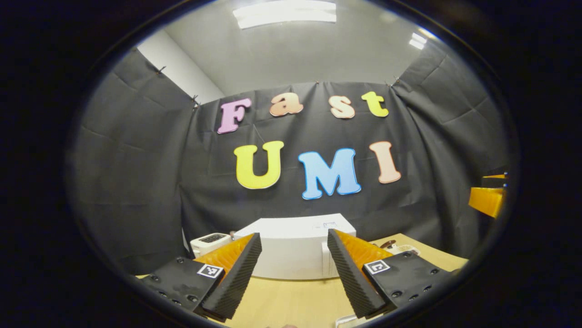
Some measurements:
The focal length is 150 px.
estimated depth of pixel 352,141: 932 mm
range pixel 237,68 to pixel 352,141: 2502 mm
depth reading for pixel 293,87: 1153 mm
pixel 268,94–pixel 318,66 distance: 1617 mm
pixel 384,99/pixel 237,68 closer to camera: pixel 384,99
pixel 268,94/pixel 206,249 farther from lens: pixel 268,94
pixel 318,66 camera range: 1936 mm
